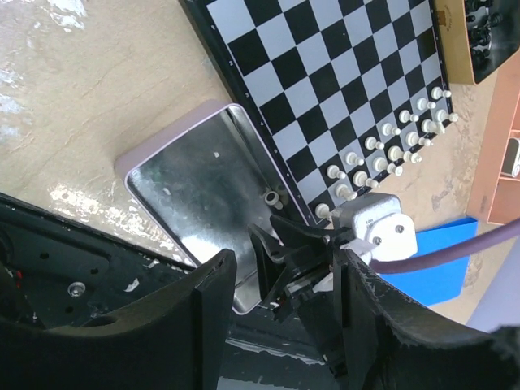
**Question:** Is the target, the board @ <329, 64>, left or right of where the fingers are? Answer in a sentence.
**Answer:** For alignment with the board, the direction of travel is right.

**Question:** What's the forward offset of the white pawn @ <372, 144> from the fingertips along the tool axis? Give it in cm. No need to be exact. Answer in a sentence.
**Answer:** Counting only the direction the gripper points, the white pawn @ <372, 144> is ahead of the jaw tips by 26 cm.

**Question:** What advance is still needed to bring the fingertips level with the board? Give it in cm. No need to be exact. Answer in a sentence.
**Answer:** To be level with the board, the gripper must still advance 27 cm.

